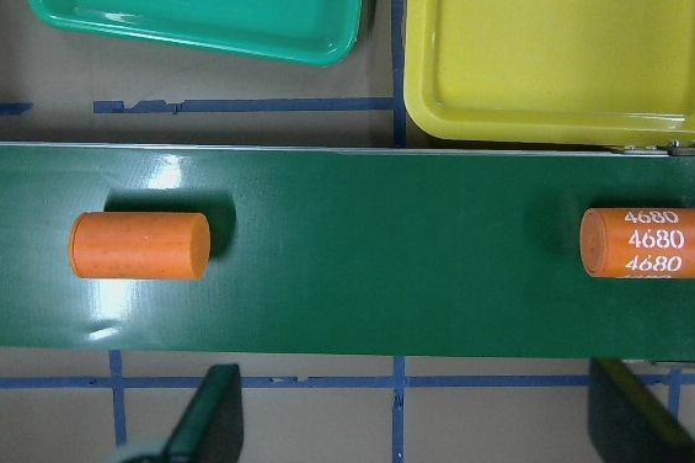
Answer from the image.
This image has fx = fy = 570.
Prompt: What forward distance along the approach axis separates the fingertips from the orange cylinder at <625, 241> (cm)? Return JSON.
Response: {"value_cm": 21.2}

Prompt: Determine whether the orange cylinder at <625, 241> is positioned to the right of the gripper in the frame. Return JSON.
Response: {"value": true}

